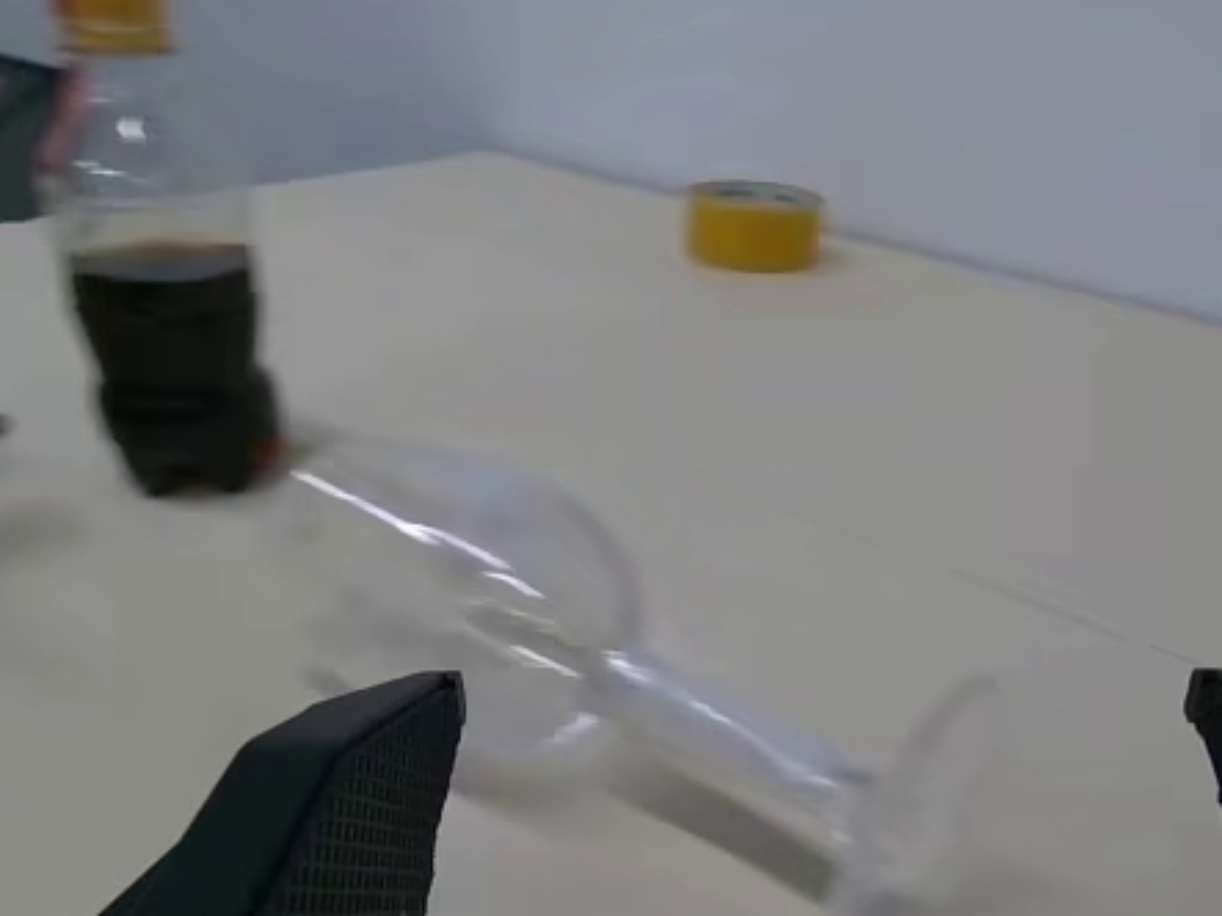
Q1. Suppose the picture is shown in a mirror. Does the dark drink then appear on the left?
A1. no

Q2. If you slide a sheet of paper down over the printed photo from its top edge, which of the yellow cap at [108, 9] or the dark drink gets hidden first?
A2. the yellow cap

